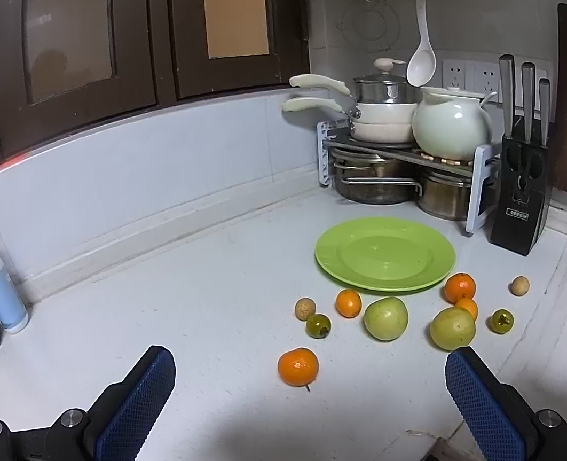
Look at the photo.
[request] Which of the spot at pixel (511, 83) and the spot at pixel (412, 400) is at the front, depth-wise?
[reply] In this photo, of the spot at pixel (511, 83) and the spot at pixel (412, 400), the one closer to the camera is the spot at pixel (412, 400).
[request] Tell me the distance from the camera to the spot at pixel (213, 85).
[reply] In this image, the depth of the spot at pixel (213, 85) is roughly 0.654 meters.
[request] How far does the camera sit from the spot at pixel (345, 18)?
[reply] Along the camera's viewing axis, the spot at pixel (345, 18) is 0.664 meters out.
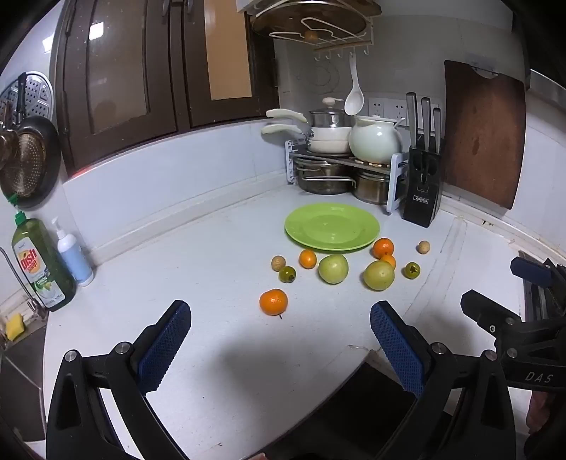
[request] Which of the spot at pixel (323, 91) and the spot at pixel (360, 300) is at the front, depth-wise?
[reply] In this photo, of the spot at pixel (323, 91) and the spot at pixel (360, 300), the one closer to the camera is the spot at pixel (360, 300).
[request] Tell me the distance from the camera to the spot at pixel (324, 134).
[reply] In this image, the depth of the spot at pixel (324, 134) is roughly 0.604 meters.
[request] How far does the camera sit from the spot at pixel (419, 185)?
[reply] Along the camera's viewing axis, the spot at pixel (419, 185) is 0.453 meters out.
